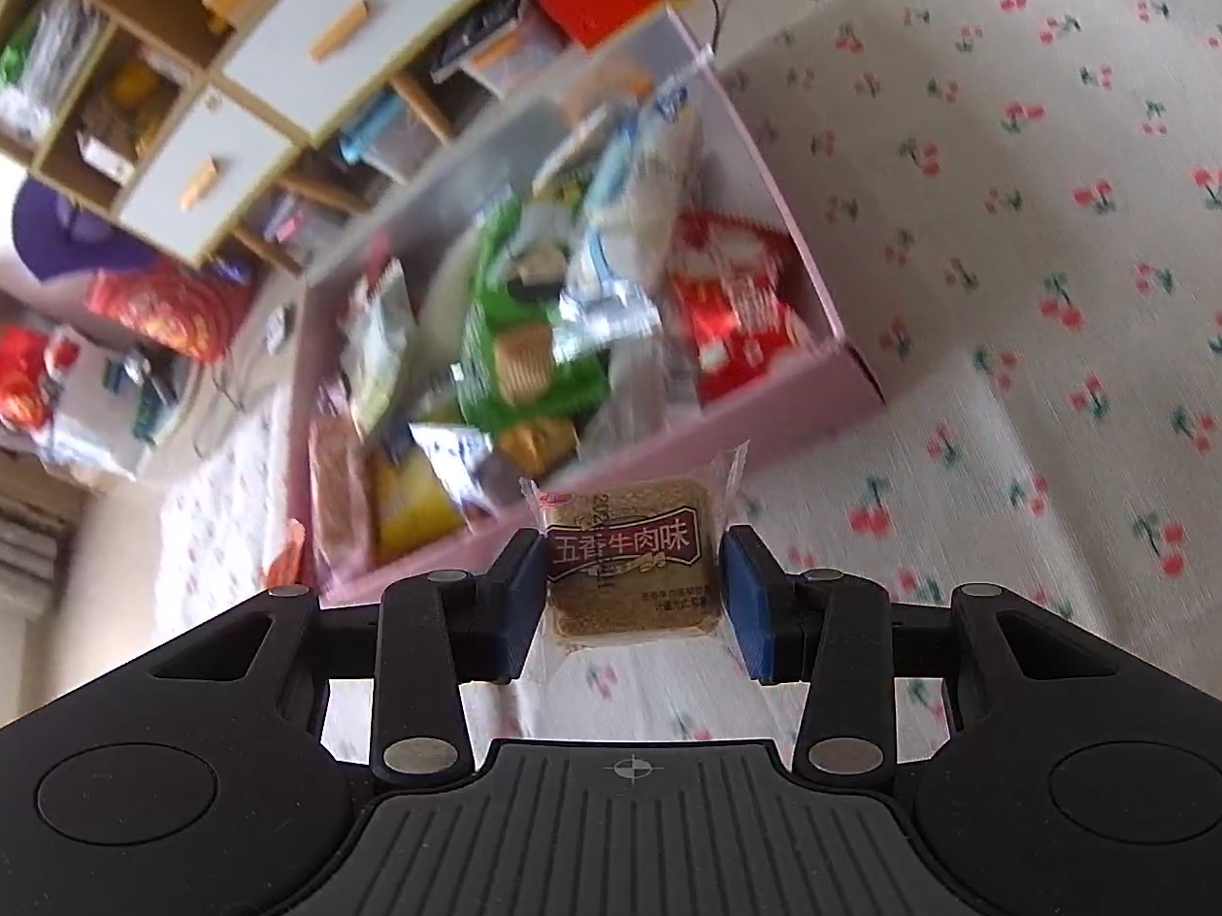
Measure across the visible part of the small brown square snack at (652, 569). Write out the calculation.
True size ≈ 2.8 cm
Edges: (639, 484), (662, 632)
Apparent size = √((662 - 639)² + (632 - 484)²) = 150 px
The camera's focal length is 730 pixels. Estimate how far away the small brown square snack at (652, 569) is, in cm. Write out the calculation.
Depth = focal length · true size / apparent size = 730 · 2.8 / 150 = 13.6 cm
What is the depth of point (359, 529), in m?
0.276
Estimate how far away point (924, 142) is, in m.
0.241
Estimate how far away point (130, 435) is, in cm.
151.3
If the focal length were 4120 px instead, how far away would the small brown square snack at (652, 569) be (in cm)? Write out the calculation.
Depth = focal length · true size / apparent size = 4120 · 2.8 / 150 = 76.9 cm
